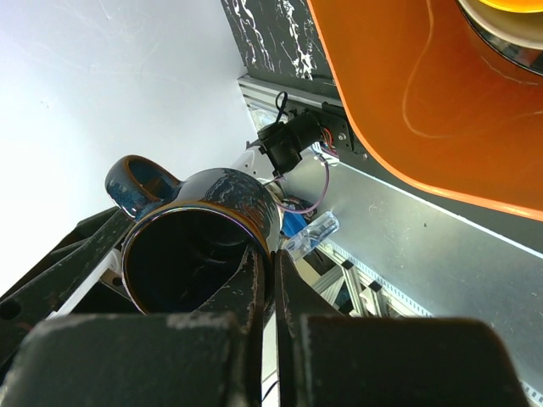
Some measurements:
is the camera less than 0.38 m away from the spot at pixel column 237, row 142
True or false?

False.

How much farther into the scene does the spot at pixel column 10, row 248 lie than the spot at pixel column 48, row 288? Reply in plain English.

How much farther the spot at pixel column 10, row 248 is than the spot at pixel column 48, row 288 from the camera: 0.596 m.

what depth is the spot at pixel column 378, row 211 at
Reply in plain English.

Seen from the camera, the spot at pixel column 378, row 211 lies at a depth of 0.663 m.

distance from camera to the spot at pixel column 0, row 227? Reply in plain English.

Relative to the camera, the spot at pixel column 0, row 227 sits at a depth of 0.714 m.

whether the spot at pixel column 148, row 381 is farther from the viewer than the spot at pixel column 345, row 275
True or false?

False.

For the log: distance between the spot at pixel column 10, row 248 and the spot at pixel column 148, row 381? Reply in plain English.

The direct distance between the spot at pixel column 10, row 248 and the spot at pixel column 148, row 381 works out to 0.925 m.

